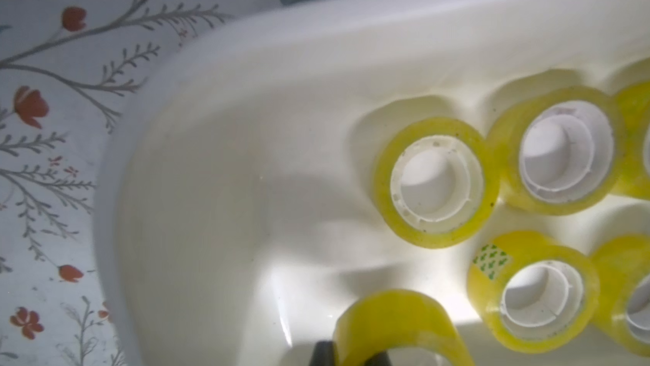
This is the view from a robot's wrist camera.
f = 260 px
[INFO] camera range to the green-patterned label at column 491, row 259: 0.116 meters
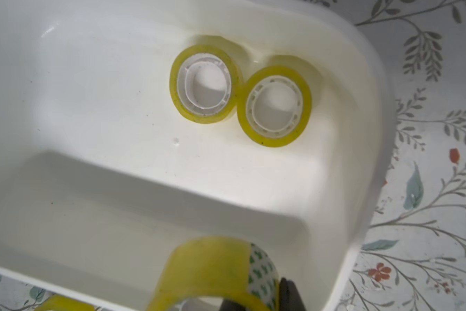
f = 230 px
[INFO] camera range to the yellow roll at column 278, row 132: 0.155 meters
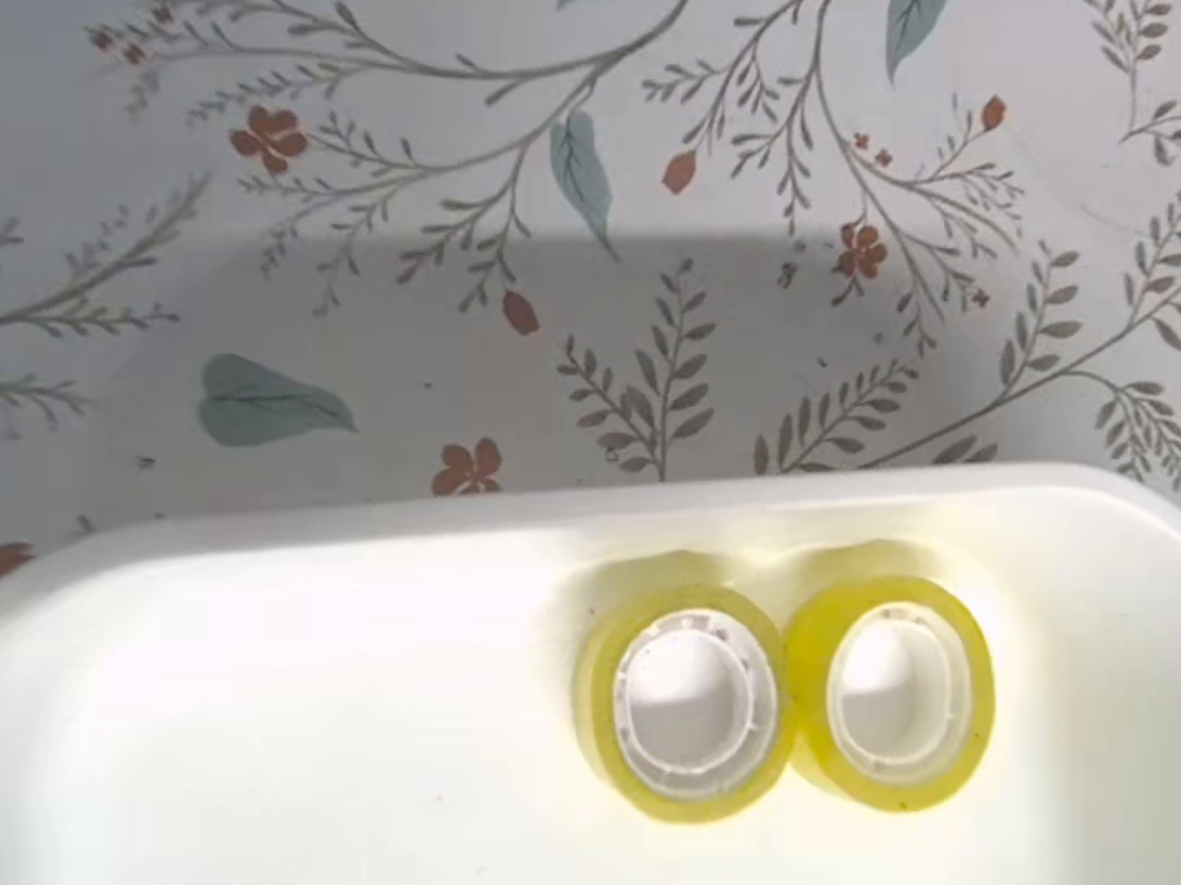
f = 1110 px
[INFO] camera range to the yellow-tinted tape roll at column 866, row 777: 0.235 meters
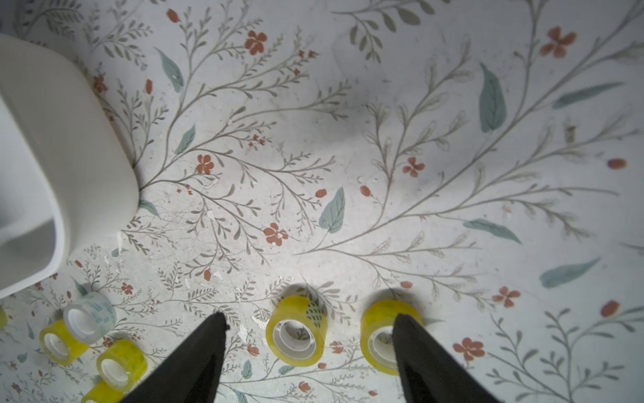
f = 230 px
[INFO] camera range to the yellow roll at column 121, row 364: 0.239 meters
